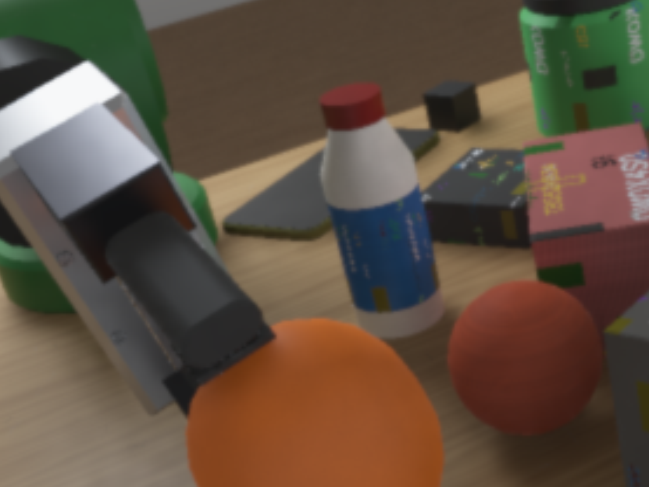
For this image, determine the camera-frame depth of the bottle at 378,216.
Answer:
About 62.4 centimeters.
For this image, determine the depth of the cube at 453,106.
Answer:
About 89.0 centimeters.
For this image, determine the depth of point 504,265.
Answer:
About 69.7 centimeters.
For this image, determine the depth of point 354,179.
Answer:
About 61.8 centimeters.
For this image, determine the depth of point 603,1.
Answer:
About 77.8 centimeters.
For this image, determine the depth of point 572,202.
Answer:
About 59.0 centimeters.
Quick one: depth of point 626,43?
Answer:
78.8 centimeters or so.
